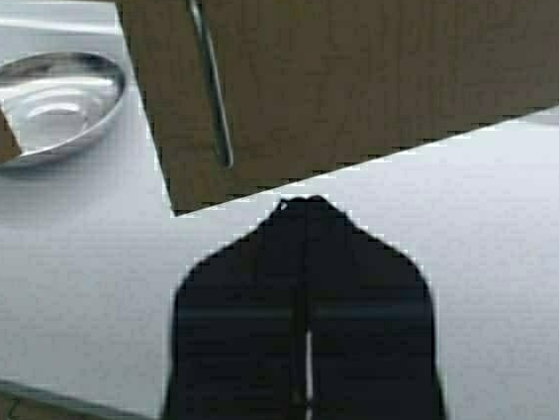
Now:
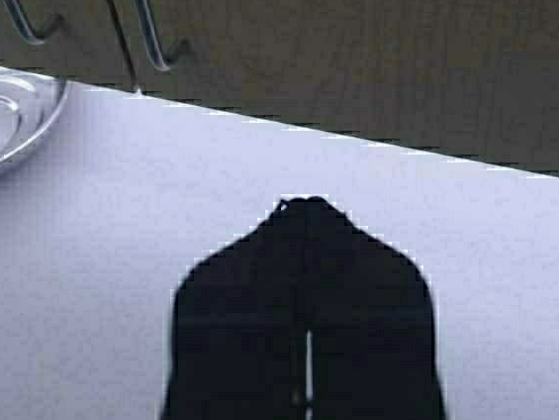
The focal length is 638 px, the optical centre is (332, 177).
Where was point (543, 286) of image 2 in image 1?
[515, 199]
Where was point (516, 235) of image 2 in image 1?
[492, 168]
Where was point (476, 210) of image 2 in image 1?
[460, 153]
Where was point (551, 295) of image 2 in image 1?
[521, 205]
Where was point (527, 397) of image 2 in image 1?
[505, 269]
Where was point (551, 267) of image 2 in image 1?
[520, 187]
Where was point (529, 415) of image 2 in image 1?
[507, 280]
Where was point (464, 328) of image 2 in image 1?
[454, 228]
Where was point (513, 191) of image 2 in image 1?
[489, 140]
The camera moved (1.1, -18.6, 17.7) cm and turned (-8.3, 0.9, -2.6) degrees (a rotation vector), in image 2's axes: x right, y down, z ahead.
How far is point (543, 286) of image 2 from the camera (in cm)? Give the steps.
Same point in image 1: (515, 199)
Lens distortion: small
Corrected for the turn = (515, 199) rotated by (8.3, -0.9, 2.6) degrees = (506, 115)
Parallax in y = 115 - 286 = -171 px
Pixels from centre = 115 - 177 = -62 px
Depth = (focal length · move down - pixels from centre · move ahead) / parallax = (638 · (-18.6) - (-62) · 17.7) / (-171) = (-11866.8 - (-1097.4)) / (-171) = -10769.4 / (-171) = 63.0 cm
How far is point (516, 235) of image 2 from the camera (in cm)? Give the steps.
Same point in image 1: (492, 168)
Lens distortion: small
Corrected for the turn = (492, 168) rotated by (8.3, -0.9, 2.6) degrees = (486, 82)
Parallax in y = 82 - 235 = -153 px
Pixels from centre = 82 - 177 = -95 px
Depth = (focal length · move down - pixels from centre · move ahead) / parallax = (638 · (-18.6) - (-95) · 17.7) / (-153) = (-11866.8 - (-1681.5)) / (-153) = -10185.3 / (-153) = 66.6 cm
